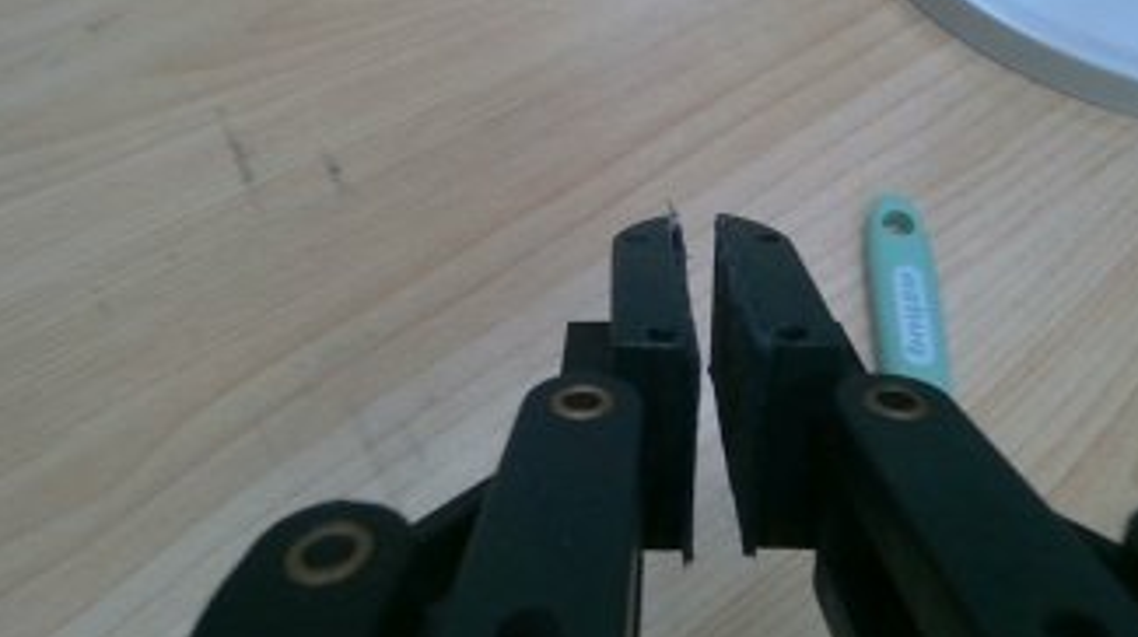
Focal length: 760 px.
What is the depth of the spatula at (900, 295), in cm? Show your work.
Real size ≈ 1.4 cm
Edges: (874, 299), (937, 290)
Size in the image = √((937 − 874)² + (299 − 290)²) = 64 px
Depth = focal length × real size / size in the image = 760 × 1.4 / 64 = 16.6 cm
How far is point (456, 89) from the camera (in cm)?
21.5
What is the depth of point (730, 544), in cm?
15.4
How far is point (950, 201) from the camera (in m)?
0.193
